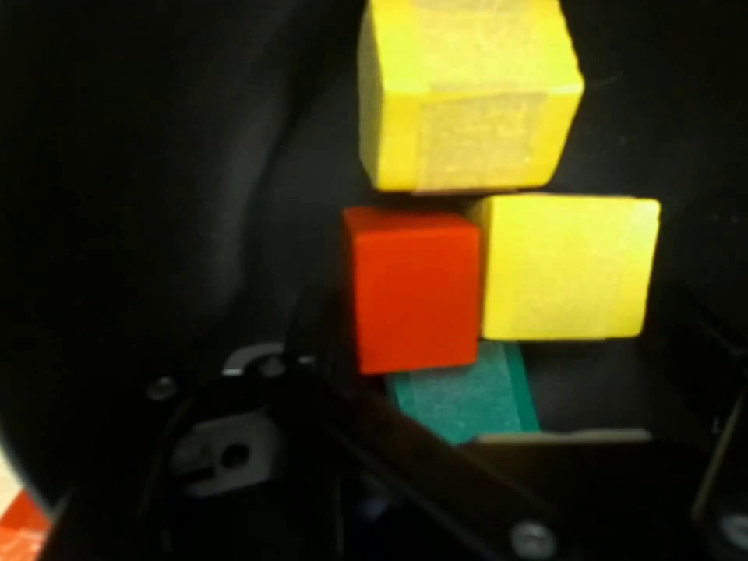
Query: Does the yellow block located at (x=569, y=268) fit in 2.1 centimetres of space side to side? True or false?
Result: False
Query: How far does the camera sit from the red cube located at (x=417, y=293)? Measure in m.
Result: 0.129
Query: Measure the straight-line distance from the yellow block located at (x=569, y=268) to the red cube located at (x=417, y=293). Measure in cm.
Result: 3.6
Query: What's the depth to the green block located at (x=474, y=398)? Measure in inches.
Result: 5.6
